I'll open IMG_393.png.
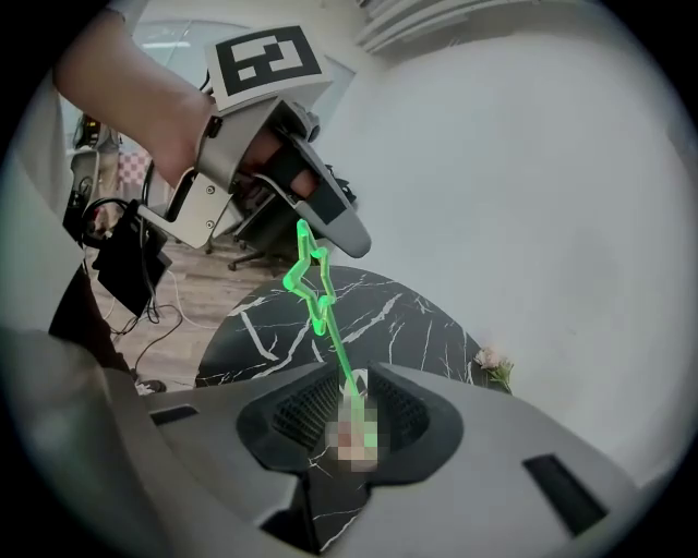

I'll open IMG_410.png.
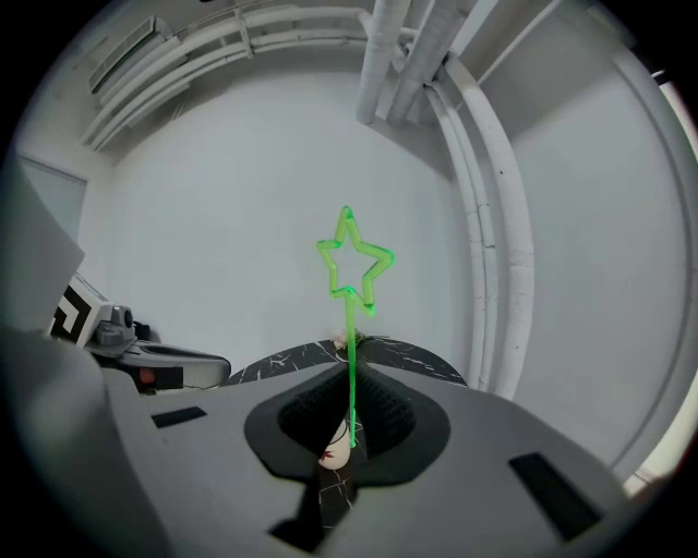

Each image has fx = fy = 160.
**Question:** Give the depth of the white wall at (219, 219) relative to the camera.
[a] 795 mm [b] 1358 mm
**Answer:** a

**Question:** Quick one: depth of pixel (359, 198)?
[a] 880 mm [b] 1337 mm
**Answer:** a

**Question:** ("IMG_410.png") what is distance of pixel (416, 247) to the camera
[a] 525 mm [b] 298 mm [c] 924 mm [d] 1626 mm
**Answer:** c

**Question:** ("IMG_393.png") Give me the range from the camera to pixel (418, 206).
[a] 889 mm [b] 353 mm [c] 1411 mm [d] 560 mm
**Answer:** a

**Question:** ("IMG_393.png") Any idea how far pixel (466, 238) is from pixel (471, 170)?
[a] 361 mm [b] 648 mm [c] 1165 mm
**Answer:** a

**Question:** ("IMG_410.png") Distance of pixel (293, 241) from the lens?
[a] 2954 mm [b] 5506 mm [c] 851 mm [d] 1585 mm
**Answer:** c

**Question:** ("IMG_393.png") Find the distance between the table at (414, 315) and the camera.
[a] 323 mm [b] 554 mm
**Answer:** b

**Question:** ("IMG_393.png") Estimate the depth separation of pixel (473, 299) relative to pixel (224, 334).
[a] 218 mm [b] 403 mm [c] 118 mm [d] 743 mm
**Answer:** b

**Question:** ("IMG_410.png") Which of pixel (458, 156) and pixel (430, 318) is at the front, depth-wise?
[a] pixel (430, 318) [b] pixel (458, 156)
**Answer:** b

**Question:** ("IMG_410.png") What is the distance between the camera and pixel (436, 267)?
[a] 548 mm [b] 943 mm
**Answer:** b

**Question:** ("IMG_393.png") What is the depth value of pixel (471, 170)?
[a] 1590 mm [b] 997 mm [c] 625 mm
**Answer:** c

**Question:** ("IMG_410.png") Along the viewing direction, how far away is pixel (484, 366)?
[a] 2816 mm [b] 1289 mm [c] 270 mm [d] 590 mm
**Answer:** d

